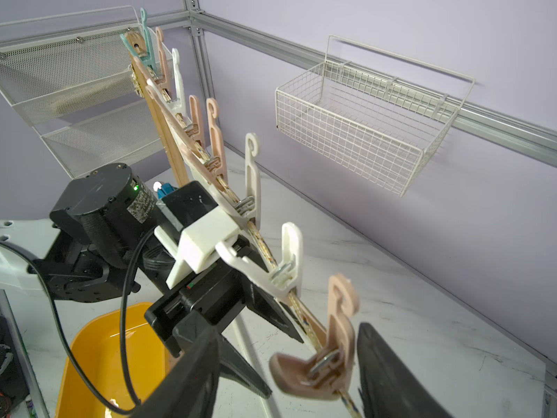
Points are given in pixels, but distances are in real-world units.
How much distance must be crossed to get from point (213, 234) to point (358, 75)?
43.9cm

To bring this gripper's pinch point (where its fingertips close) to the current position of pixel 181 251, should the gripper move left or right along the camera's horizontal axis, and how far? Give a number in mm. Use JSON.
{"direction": "left", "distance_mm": 71}

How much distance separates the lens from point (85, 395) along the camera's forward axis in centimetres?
44.5

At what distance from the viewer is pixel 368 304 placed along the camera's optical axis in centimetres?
56.6

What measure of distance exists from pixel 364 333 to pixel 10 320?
0.795 m

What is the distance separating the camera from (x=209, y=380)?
0.281 feet

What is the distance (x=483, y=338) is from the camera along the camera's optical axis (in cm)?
51.9

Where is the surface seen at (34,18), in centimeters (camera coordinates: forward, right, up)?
(49.7, -50.8, 37.0)

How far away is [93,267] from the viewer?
9.72 inches

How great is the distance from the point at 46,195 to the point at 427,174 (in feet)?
3.197

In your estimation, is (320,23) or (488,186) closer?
(488,186)

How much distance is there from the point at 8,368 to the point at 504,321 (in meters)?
1.063

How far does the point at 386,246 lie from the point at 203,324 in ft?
2.028

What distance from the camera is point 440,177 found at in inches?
18.23

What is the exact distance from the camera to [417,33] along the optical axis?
36.6cm

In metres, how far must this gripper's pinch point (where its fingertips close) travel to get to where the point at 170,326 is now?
0.134

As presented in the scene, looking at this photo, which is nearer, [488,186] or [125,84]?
[488,186]

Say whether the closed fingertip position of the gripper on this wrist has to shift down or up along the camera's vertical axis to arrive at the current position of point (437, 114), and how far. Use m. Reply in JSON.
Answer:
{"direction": "up", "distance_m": 0.201}

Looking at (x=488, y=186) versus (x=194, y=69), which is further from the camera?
(x=194, y=69)

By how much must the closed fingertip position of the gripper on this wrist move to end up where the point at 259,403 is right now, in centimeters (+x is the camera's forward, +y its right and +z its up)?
(35.6, -3.9, -29.4)

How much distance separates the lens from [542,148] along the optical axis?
329mm

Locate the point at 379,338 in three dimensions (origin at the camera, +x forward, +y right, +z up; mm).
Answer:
(83, 36, -43)

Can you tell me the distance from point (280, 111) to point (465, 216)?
0.428m

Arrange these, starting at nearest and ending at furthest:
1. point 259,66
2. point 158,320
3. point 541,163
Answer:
point 158,320
point 541,163
point 259,66

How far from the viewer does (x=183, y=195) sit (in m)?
0.165

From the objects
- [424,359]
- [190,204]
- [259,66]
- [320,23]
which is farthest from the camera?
[259,66]

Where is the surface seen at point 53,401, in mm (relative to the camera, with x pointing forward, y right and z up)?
(458, -419, -335)
